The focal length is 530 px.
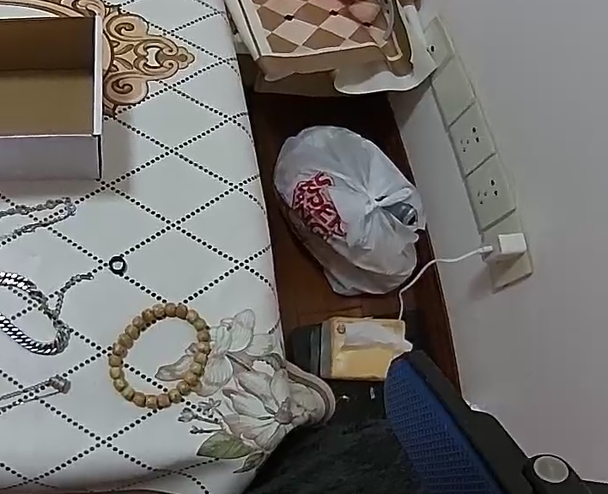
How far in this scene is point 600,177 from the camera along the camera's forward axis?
0.57 meters

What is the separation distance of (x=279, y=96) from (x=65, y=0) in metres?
0.58

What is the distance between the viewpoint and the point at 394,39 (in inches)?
34.72

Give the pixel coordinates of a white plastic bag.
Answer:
(349,214)

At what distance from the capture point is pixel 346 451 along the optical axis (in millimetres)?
372

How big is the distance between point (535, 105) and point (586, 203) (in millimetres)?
152

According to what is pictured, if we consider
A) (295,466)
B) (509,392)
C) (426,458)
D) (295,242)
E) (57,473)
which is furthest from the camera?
(295,242)

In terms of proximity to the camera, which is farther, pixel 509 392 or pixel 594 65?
pixel 509 392

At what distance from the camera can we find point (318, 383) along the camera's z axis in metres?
0.55

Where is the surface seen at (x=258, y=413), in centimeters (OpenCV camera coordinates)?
(-2.9, 12.5, 38.4)

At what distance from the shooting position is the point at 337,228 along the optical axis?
773mm

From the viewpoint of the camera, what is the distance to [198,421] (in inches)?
14.50

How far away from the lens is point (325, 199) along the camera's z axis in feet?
2.53

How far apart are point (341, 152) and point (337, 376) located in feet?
1.18

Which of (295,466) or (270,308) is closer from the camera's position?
(295,466)

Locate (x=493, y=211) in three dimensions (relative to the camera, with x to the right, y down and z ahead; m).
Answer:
(0.288, -0.047, 0.761)

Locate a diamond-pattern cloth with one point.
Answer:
(168, 186)

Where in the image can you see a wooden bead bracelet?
(159, 353)

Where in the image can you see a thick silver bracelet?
(22,299)

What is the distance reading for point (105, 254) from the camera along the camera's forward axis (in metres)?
0.39

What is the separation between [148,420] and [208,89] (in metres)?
0.29
